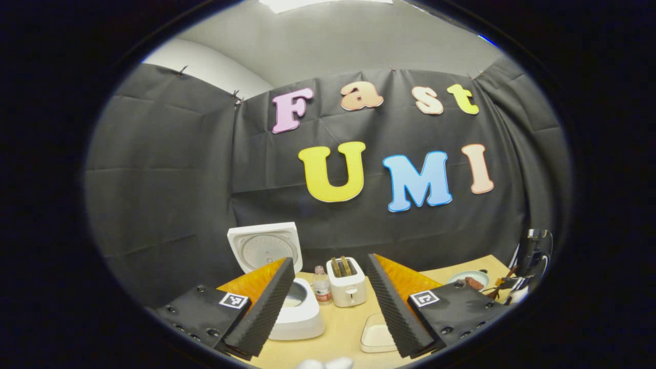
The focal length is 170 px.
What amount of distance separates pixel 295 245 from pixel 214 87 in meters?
1.31

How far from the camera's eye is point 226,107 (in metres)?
0.92

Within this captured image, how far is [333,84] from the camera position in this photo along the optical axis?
855 mm

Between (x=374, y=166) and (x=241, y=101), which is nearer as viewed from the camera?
(x=374, y=166)

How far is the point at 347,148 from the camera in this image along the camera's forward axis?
2.713ft

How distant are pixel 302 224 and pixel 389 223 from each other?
0.47 metres

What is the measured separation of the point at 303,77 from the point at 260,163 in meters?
2.10

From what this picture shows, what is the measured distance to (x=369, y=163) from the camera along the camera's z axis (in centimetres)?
81.1

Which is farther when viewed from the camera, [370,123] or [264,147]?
[264,147]

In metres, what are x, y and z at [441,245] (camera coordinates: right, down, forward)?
(0.619, 0.365, 0.695)

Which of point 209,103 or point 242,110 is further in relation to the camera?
point 242,110

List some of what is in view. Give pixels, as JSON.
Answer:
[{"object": "white rice cooker", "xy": [297, 312]}]

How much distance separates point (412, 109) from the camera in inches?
29.30

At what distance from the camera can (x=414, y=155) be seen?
2.468ft

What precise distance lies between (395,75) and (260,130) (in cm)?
99.1

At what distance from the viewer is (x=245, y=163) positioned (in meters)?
0.97

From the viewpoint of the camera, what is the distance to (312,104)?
88.8 centimetres

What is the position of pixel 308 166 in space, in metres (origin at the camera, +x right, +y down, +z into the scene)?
(-0.114, -0.127, 0.874)
